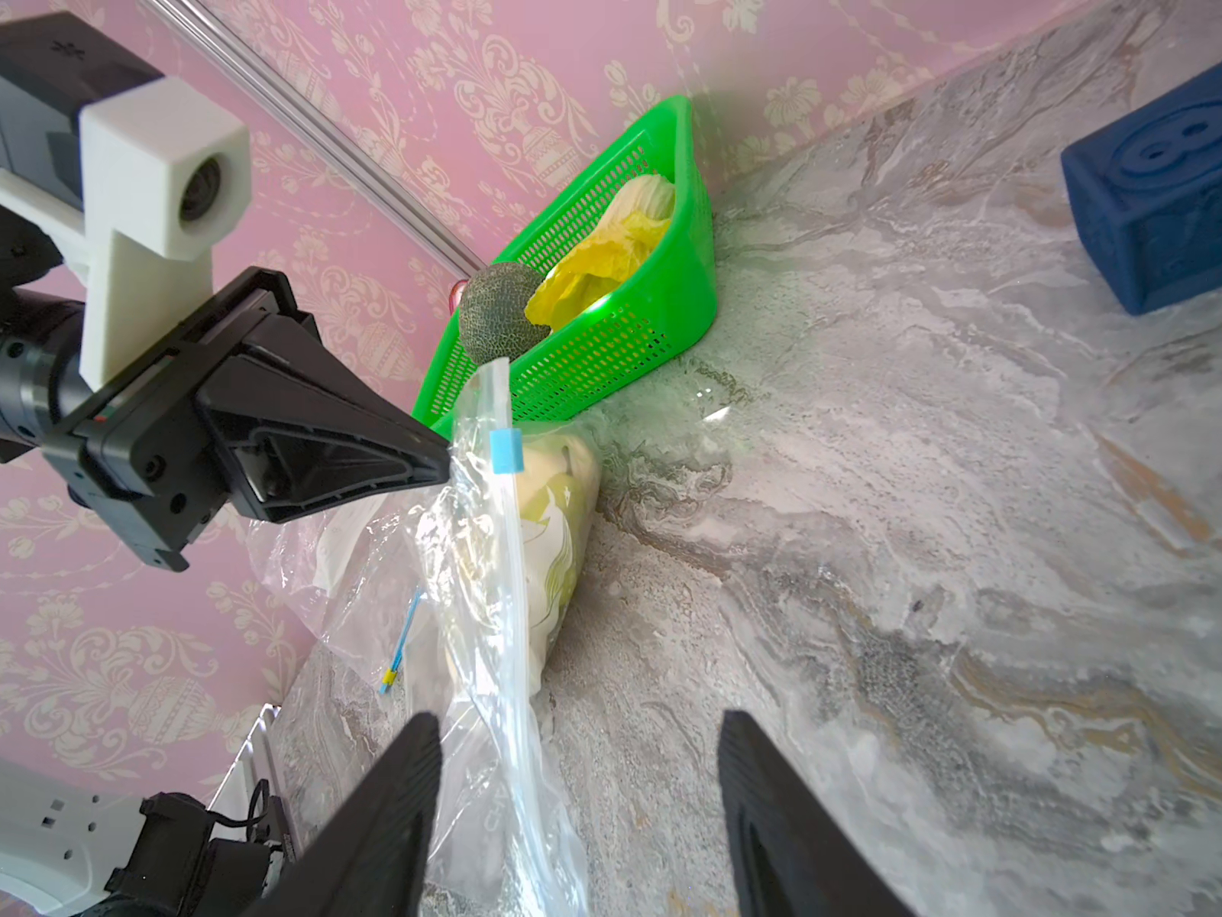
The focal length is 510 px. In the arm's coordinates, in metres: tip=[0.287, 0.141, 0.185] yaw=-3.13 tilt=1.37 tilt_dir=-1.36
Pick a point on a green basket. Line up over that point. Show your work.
Green basket: pixel (657, 313)
Spot straight below the gripper: (926, 888)
Error right in the picture ≈ -0.022 m
Error up in the picture ≈ 0.315 m
Picture right, in the arm's axes = (cos(yaw), sin(yaw)) = (cos(-3.13), sin(-3.13)) = (-1.000, -0.012)
Picture up, in the arm's axes = (-sin(yaw), cos(yaw)) = (0.012, -1.000)
Move = error right · picture right + error up · picture up = -0.022 · (-1.000, -0.012) + 0.315 · (0.012, -1.000) = (0.026, -0.315) m
Goal = tip + move = (0.287, 0.141) + (0.026, -0.315) = (0.313, -0.174) m
Length of the move = √(0.026² + (-0.315)²) = 0.316 m
Lined up before moving (within 0.02 m)? 0.316 ≥ 0.02, so no
